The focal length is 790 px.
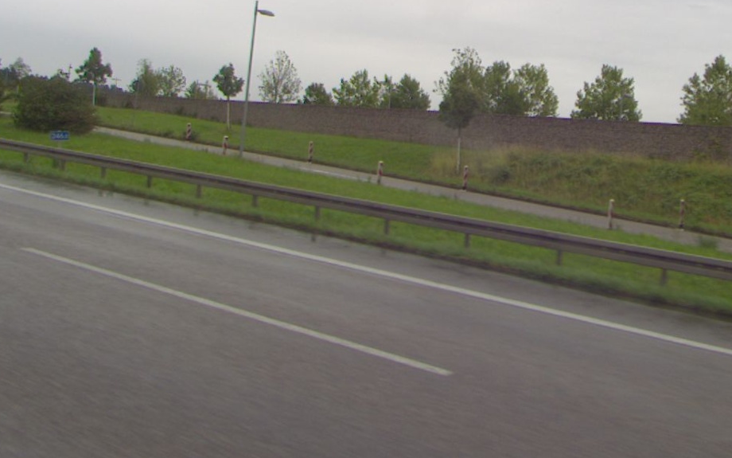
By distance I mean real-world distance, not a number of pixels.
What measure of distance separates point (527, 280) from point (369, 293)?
467cm

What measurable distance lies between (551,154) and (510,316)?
3212cm

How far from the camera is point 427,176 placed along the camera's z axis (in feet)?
122

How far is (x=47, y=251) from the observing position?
10.1 m

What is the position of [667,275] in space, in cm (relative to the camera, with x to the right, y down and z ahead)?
(505, 77, 1265)

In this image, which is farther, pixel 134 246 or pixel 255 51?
pixel 255 51

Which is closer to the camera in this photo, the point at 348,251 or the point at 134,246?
the point at 134,246

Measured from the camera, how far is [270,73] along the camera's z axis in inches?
2674

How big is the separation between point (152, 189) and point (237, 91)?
36.5 meters

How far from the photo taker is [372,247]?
15.6m

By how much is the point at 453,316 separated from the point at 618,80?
6522cm

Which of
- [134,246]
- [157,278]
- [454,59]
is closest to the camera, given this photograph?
[157,278]

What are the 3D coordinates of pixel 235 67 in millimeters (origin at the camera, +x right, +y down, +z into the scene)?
(-9026, -11034, 56916)

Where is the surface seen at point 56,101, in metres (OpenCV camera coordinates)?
(-13.02, -5.30, 35.78)

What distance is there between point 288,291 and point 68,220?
5.91 m

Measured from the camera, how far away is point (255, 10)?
32.2 m

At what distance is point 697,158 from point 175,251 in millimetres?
30738

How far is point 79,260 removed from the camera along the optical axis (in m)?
9.62

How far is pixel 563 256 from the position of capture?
45.7 ft

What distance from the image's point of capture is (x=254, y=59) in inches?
1284

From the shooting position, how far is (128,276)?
8.93 m

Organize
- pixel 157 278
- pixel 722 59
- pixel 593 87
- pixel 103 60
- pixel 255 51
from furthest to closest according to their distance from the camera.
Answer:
pixel 103 60 → pixel 593 87 → pixel 722 59 → pixel 255 51 → pixel 157 278

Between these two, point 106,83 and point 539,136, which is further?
point 106,83
